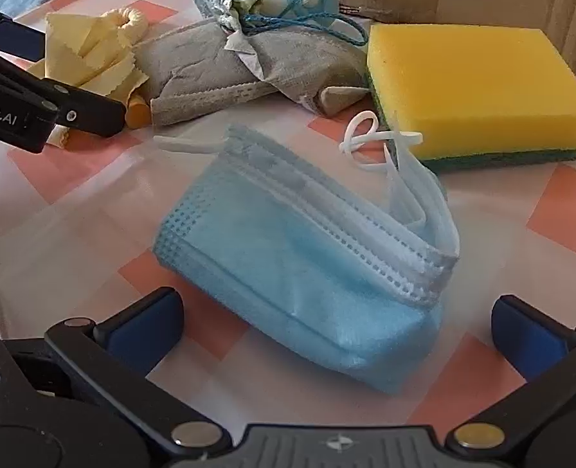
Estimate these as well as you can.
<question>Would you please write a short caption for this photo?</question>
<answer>A light blue disposable face mask lies among other household items, with dark gripper parts at the edges of the view.</answer>
<question>What depth does the camera see the blue face mask at pixel (312, 251) at? Use a full sentence.</question>
<answer>The distance between the lens and the blue face mask at pixel (312, 251) is 136 millimeters.</answer>
<question>Need depth of the yellow sponge at pixel (474, 88) from the camera. Use a full sentence.</question>
<answer>The distance from the camera to the yellow sponge at pixel (474, 88) is 185 millimeters.</answer>
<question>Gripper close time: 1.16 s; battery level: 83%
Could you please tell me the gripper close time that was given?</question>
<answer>1.16 s</answer>
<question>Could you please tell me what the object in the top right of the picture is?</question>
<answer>A yellow sponge with a green underside</answer>
<question>Quick one: pixel (344, 97) nearer the lens than pixel (245, 283)?</question>
<answer>Nope.</answer>
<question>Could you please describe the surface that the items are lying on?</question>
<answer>The items are lying on a surface with a pale and reddish-orange checked pattern.</answer>
<question>Between the yellow sponge at pixel (474, 88) and the blue face mask at pixel (312, 251), how far is it? Use a full sentence.</question>
<answer>The real-world distance between the blue face mask at pixel (312, 251) and the yellow sponge at pixel (474, 88) is approximately 109 millimeters.</answer>
